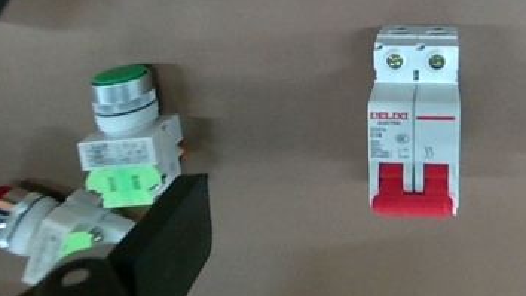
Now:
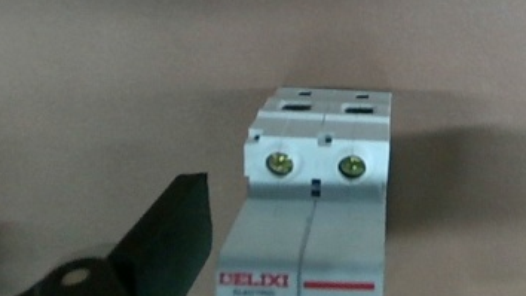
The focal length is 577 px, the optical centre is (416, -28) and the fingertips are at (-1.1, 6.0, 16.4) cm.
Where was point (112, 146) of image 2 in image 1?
[279, 67]
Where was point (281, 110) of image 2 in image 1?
[390, 34]
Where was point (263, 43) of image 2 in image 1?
out of view
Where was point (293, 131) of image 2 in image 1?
[401, 43]
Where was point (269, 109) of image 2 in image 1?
[383, 33]
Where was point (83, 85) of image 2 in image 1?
[259, 30]
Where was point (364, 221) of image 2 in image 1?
[446, 88]
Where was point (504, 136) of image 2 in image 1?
out of view
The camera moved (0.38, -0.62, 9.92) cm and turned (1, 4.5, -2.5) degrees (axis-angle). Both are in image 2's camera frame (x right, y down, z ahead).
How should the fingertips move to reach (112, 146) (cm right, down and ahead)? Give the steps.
In image 1: (279, 67)
Lens distortion: small
With the camera's turn undone = (279, 67) rotated by (-1, -4.5, 2.5) degrees = (225, 72)
Disparity in x = 225 - 112 = 113 px
Pixels from centre = 225 - 416 = -191 px
Depth = (focal length * move right - pixels from centre * move ahead) / disparity = (577 * 0.38 - (-191) * 9.92) / 113 = (219.26 - (-1894.72)) / 113 = 2113.98 / 113 = 18.7 cm
Right of the camera ~ -10.0 cm
Down from the camera ~ 5.7 cm
Offset = (right, down, depth) - fingertips = (-10.0, 5.7, 18.7) - (-1.1, 6.0, 16.4) = (-8.9, -0.3, 2.3) cm
Between the fingers? no
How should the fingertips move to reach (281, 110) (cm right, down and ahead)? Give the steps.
In image 1: (390, 34)
Lens distortion: small
With the camera's turn undone = (390, 34) rotated by (-1, -4.5, 2.5) degrees = (341, 42)
Disparity in y = 42 - 110 = -68 px
Pixels from centre = 42 - (-28) = 70 px
Depth = (focal length * move down - pixels from centre * move ahead) / disparity = (577 * (-0.62) - 70 * 9.92) / (-68) = (-357.74 - 694.4) / (-68) = -1052.14 / (-68) = 15.5 cm
Right of the camera = (x - centre x) * depth / focal length = (281 - 416) * 15.5 / 577 = -3.6 cm
Down from the camera = (y - centre y) * depth / focal length = (110 - (-28)) * 15.5 / 577 = 3.7 cm
Offset = (right, down, depth) - fingertips = (-3.6, 3.7, 15.5) - (-1.1, 6.0, 16.4) = (-2.5, -2.3, -0.9) cm
Between the fingers? no
